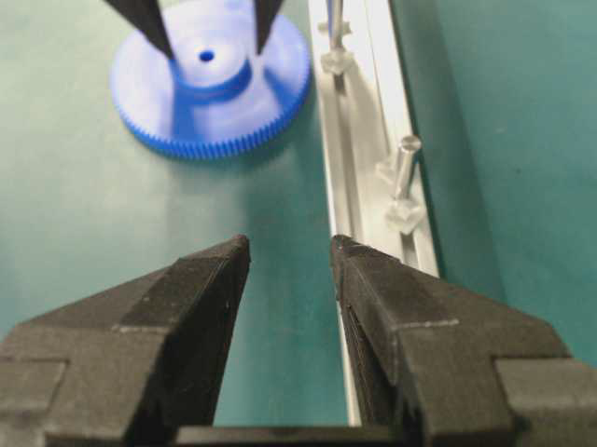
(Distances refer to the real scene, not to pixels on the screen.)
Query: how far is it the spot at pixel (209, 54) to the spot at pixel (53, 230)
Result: It comes to 6.7 inches.
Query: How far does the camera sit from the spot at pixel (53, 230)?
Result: Roughly 16.1 inches.
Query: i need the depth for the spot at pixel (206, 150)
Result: It's about 16.6 inches away.
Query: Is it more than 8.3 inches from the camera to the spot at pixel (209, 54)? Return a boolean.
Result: True
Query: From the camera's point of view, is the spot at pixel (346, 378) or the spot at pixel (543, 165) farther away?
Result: The farther one is the spot at pixel (543, 165).
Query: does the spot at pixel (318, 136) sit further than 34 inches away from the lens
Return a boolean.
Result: False
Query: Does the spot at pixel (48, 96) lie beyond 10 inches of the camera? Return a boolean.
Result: True
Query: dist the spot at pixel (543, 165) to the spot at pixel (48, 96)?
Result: 14.4 inches
